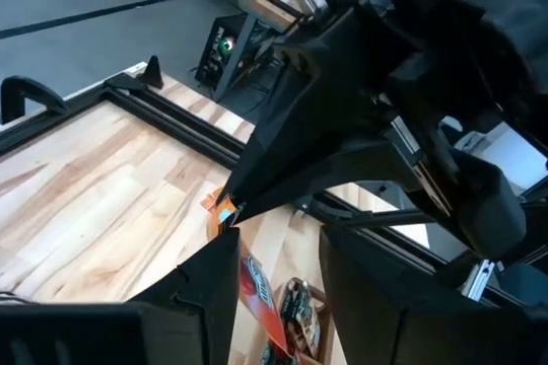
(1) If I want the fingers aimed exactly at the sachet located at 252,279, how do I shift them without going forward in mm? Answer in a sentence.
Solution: Relative to where the gripper currently aims, the sachet located at 252,279 lies 10 millimeters left and 25 millimeters down.
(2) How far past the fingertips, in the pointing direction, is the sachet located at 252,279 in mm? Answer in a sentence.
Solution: Looking down the gripper's axis, the fingertips are behind the sachet located at 252,279 by 15 millimeters.
